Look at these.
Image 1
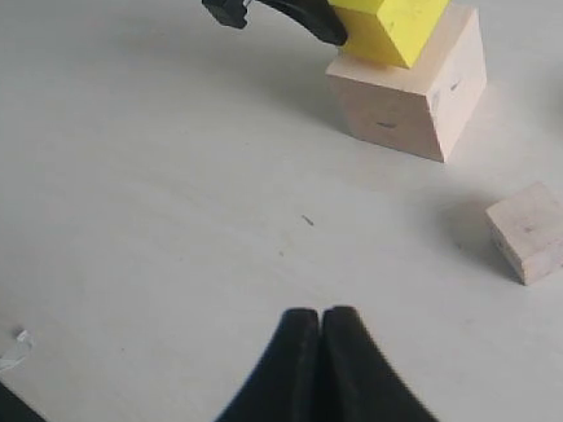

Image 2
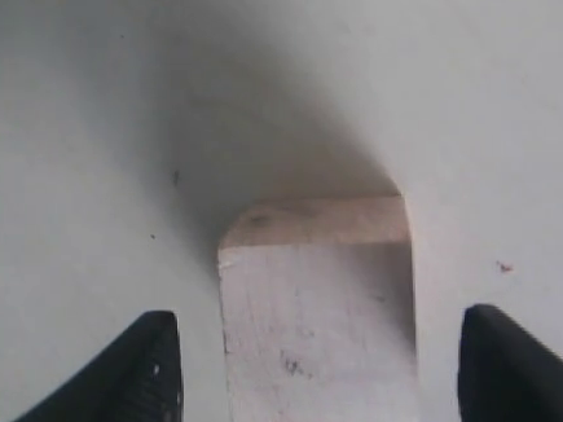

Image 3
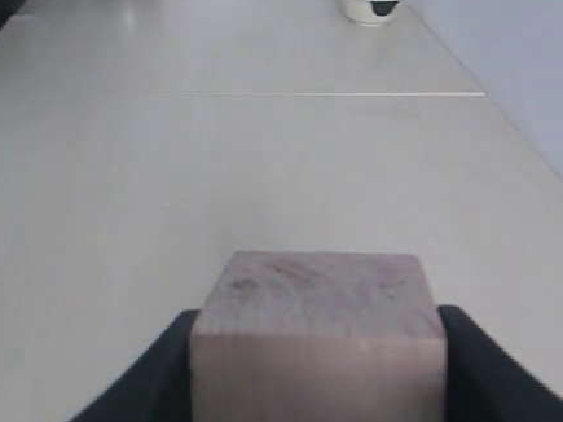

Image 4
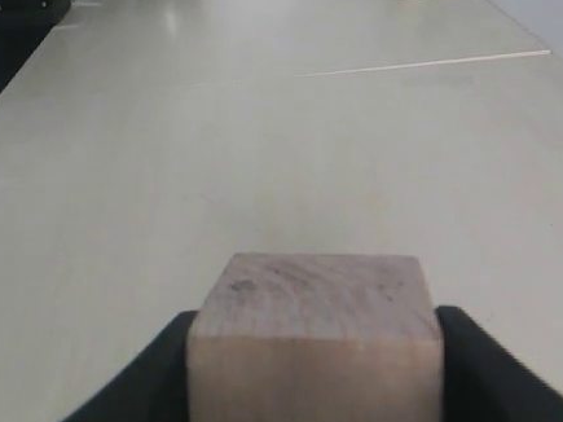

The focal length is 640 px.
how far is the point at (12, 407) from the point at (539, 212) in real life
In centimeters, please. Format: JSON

{"result_cm": 41.2}

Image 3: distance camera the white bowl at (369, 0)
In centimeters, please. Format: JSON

{"result_cm": 109.0}

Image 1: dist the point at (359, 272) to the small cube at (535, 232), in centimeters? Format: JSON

{"result_cm": 12.7}

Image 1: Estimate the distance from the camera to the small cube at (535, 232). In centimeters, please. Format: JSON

{"result_cm": 37.3}

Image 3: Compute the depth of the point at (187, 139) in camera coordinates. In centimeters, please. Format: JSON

{"result_cm": 75.5}

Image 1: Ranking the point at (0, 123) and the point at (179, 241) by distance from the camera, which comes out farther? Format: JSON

{"result": "point at (0, 123)"}

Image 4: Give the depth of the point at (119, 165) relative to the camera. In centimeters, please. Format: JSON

{"result_cm": 65.3}

